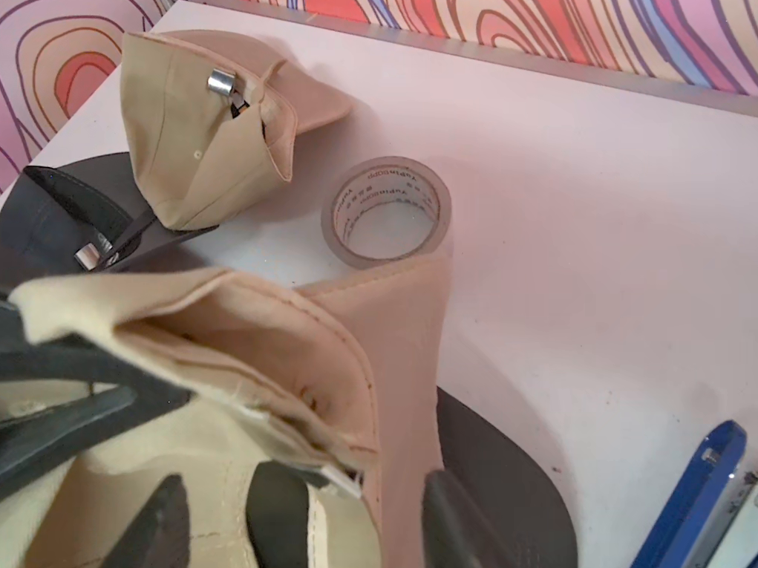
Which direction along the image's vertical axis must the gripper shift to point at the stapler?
down

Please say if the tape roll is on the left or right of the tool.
right

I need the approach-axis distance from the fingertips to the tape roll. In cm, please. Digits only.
31.9

